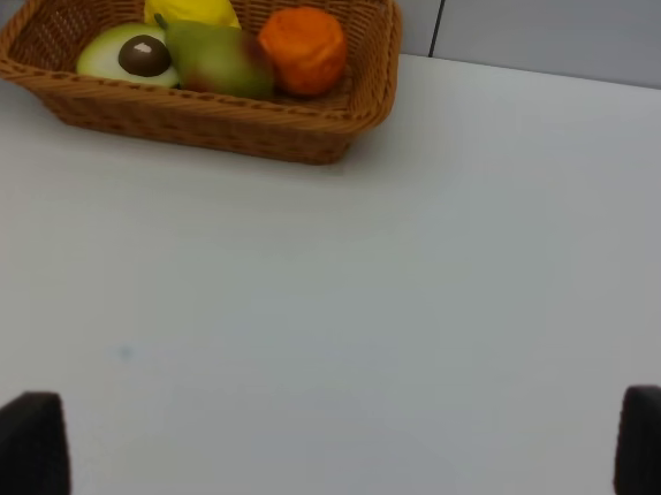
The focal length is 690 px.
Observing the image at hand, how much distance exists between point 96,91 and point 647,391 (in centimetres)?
44.9

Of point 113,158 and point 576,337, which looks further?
point 113,158

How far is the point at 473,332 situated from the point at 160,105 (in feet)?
0.872

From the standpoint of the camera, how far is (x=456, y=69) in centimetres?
66.6

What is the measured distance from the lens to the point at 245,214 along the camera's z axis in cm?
51.1

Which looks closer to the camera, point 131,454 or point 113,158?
point 131,454

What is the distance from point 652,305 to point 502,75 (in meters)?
0.278

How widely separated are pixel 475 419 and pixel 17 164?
0.377 metres

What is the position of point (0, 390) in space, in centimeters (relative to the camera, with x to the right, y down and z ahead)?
(-18.9, 8.2, 39.9)

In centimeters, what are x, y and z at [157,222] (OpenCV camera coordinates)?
(-12.4, -1.8, 49.8)

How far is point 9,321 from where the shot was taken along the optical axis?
0.431 metres

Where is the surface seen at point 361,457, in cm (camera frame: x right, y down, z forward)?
(1.7, 11.8, 39.1)

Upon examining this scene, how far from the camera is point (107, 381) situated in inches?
16.09

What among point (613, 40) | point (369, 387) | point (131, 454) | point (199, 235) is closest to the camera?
point (131, 454)

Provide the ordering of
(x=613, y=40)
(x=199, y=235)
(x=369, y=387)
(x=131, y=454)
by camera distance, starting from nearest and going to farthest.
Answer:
(x=131, y=454) < (x=369, y=387) < (x=199, y=235) < (x=613, y=40)

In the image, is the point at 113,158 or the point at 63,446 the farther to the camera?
the point at 113,158

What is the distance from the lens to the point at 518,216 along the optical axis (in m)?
0.536

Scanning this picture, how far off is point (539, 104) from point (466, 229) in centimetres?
18.8

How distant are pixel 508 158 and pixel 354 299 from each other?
207mm

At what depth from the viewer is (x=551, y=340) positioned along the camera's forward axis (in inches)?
18.07

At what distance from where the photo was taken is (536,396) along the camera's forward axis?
1.407 ft

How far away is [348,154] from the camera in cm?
56.8

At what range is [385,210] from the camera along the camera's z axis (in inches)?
20.79
